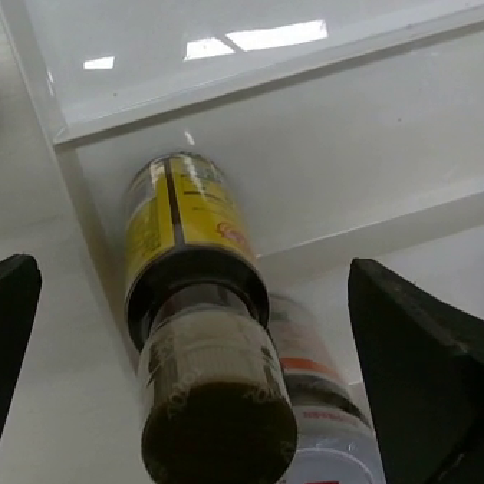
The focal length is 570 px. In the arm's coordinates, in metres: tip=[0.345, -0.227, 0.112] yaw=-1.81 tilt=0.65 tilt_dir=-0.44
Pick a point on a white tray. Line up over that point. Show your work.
White tray: pixel (359, 7)
Spot straight below the gripper: (190, 269)
Error right in the picture ~ 0.080 m
Error up in the picture ~ 0.075 m
Picture right, in the arm's axes = (cos(yaw), sin(yaw)) = (cos(-1.81), sin(-1.81)) = (-0.237, -0.972)
Picture up, in the arm's axes = (-sin(yaw), cos(yaw)) = (0.972, -0.237)
Move = error right * picture right + error up * picture up = 0.080 * (-0.237, -0.972) + 0.075 * (0.972, -0.237) = (0.054, -0.096) m
Goal = tip + move = (0.345, -0.227) + (0.054, -0.096) = (0.399, -0.323) m
Length of the move = sqrt(0.054**2 + (-0.096)**2) = 0.110 m
Lined up before the move (within 0.02 m)? 0.110 >= 0.02, so no
